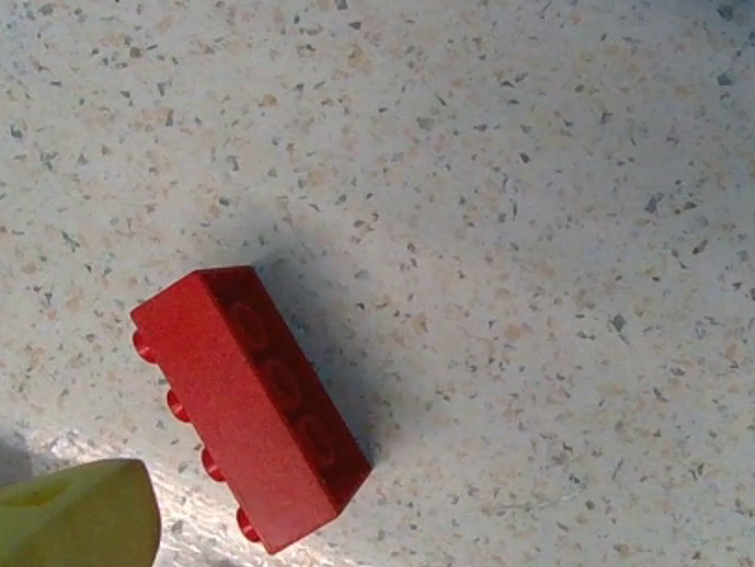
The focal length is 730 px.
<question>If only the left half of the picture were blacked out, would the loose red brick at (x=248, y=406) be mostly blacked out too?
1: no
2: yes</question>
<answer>2: yes</answer>
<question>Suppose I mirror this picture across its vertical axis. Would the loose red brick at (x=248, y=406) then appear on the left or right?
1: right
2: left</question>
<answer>1: right</answer>
